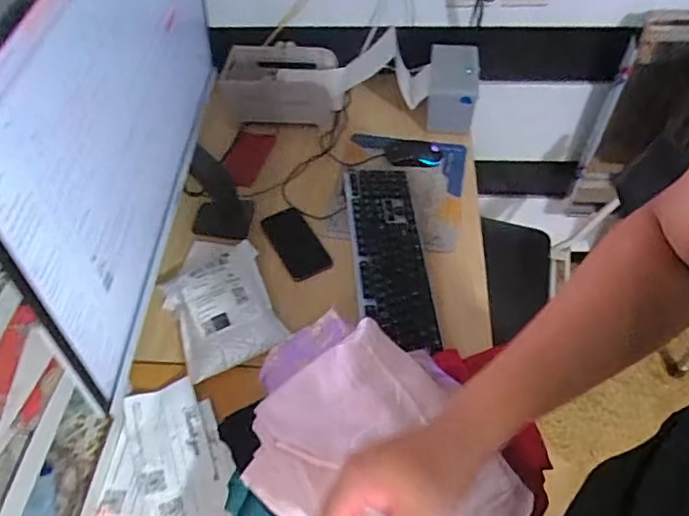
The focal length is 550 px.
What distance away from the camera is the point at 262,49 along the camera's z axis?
3.880 feet

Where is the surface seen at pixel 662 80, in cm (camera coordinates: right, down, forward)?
(72.5, -40.5, 126.1)

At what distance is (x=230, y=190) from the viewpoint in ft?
3.34

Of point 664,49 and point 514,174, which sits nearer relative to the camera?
point 664,49

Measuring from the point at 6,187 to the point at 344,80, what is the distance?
93.7cm

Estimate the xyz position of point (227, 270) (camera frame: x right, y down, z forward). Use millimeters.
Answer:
(-188, 20, 885)

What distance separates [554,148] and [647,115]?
0.757 ft

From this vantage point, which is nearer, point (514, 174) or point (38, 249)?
point (38, 249)

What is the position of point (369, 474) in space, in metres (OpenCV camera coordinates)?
(0.019, 0.162, 0.414)

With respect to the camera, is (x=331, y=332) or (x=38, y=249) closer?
(x=38, y=249)

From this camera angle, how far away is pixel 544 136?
57.28 inches

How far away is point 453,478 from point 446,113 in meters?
0.99

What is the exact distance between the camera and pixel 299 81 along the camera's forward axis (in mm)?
1161

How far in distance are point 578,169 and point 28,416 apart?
4.748ft

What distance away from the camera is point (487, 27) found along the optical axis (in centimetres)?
121.9

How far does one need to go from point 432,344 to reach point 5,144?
617 mm

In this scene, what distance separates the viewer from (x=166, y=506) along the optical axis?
2.276 feet

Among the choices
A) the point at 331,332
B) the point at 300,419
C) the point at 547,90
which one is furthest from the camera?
the point at 547,90

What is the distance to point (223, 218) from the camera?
1030 millimetres

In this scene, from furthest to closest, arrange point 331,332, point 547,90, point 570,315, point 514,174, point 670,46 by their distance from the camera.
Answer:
1. point 514,174
2. point 547,90
3. point 670,46
4. point 331,332
5. point 570,315

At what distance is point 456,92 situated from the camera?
1.19m

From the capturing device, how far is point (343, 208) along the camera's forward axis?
103.6cm

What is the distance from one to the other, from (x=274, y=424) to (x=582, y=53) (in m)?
1.16
